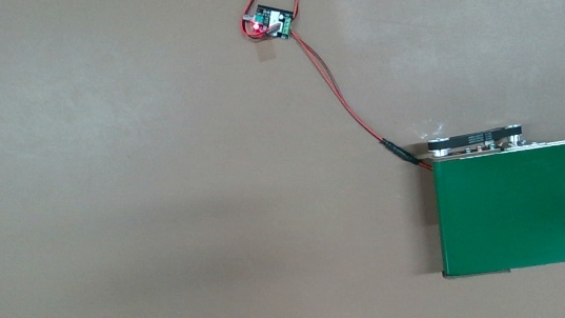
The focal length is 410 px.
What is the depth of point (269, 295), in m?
0.618
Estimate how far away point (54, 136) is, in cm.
59.9
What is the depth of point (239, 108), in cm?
57.1
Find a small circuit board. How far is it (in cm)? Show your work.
Position in the image: (267, 17)
Edges: (253, 18), (290, 26)
Size in pixels = √((290 − 253)² + (26 − 18)²) = 38 px
Actual size ≈ 5.0 cm
Depth = focal length × actual size ÷ size in pixels = 410 × 5.0 ÷ 38 = 53.9 cm
